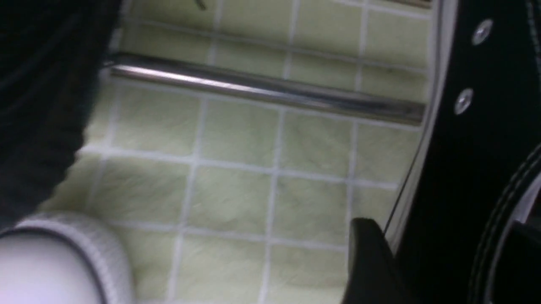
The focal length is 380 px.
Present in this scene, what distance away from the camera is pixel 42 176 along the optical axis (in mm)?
127

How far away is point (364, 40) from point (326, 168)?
8.9 centimetres

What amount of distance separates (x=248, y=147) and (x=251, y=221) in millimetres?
43

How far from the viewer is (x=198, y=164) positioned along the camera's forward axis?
219mm

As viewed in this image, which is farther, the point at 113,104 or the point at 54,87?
the point at 113,104

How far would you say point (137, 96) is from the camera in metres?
0.221

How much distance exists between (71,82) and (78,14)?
0.021 metres

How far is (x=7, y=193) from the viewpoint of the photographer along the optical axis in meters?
0.116

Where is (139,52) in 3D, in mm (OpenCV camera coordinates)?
(-77, -60, 226)

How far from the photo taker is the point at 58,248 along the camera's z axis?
19.3 centimetres

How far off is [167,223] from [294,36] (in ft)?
0.452

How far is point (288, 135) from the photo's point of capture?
23.1cm

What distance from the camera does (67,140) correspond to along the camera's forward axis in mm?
132

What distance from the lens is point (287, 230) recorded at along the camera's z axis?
0.723ft

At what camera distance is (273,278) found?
21.4cm

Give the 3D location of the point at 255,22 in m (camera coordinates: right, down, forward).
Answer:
(-0.010, -0.083, 0.240)

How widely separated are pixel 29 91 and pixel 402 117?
0.202m

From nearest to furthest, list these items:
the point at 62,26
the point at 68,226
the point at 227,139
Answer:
the point at 62,26 → the point at 68,226 → the point at 227,139

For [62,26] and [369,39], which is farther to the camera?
[369,39]

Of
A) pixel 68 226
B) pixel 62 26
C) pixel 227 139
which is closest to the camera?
pixel 62 26

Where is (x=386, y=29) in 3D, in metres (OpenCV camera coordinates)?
(0.076, -0.083, 0.253)

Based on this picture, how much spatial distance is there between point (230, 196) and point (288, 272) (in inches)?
2.10
